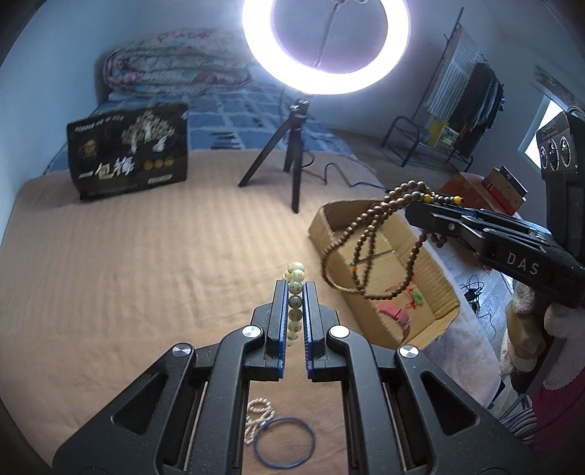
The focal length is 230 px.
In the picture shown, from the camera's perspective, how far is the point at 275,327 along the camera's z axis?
82mm

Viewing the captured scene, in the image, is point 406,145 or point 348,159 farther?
point 406,145

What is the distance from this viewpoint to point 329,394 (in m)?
0.217

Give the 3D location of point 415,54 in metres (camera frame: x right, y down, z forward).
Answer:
(1.133, -1.633, 1.372)

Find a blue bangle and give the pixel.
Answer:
(285, 442)

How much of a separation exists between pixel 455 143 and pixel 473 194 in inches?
41.15

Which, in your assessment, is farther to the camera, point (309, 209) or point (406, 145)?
point (406, 145)

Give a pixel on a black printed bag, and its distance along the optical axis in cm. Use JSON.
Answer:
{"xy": [128, 161], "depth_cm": 30.0}

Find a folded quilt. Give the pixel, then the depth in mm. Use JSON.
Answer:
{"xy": [172, 69], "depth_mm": 680}

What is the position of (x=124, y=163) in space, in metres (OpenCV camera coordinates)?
(-0.292, -0.116, 0.297)

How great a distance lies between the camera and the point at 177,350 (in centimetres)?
6.3

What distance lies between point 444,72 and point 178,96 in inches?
75.53

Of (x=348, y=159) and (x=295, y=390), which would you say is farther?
(x=348, y=159)

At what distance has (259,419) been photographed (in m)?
0.177

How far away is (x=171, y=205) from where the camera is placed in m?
0.348

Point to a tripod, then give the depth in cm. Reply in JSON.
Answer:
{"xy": [296, 157], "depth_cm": 38.4}

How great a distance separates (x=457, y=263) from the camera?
3.390 feet

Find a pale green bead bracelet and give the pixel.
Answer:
(294, 292)

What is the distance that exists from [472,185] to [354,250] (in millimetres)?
1524

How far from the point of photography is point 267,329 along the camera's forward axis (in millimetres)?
83

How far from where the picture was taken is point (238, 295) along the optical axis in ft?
0.917

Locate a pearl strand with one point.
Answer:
(256, 417)

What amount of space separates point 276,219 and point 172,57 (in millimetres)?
893
